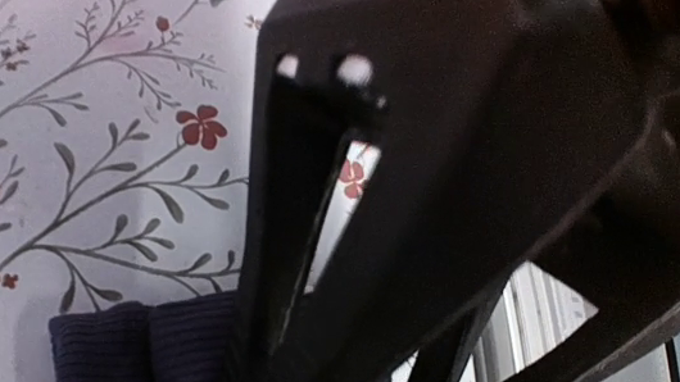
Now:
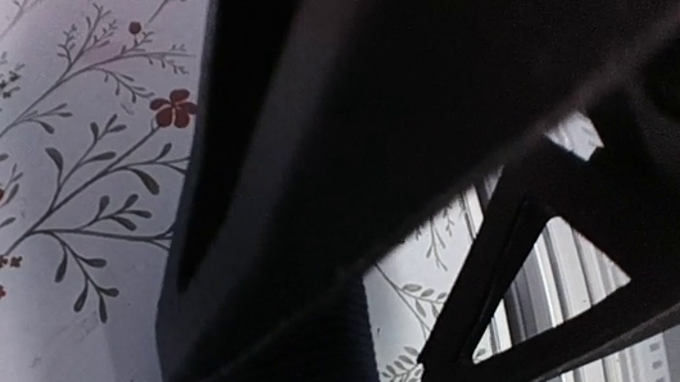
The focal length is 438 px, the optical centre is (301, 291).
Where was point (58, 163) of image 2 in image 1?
[68, 164]
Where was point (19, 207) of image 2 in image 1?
[17, 211]
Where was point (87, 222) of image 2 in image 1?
[101, 244]
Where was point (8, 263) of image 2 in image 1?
[0, 281]
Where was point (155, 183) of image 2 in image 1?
[180, 210]
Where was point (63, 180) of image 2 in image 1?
[74, 186]
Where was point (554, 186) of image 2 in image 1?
moved
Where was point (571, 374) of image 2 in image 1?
out of view
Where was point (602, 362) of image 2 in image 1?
out of view
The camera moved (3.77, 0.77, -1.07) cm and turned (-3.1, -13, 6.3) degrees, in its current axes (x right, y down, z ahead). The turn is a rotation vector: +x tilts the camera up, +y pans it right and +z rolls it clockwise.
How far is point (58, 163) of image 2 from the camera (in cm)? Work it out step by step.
In image 1: (68, 164)
Lens distortion: too large to triangulate
Depth: about 12.4 cm
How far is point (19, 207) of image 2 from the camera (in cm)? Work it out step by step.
In image 1: (17, 211)
Lens distortion: too large to triangulate
Depth: about 11.6 cm
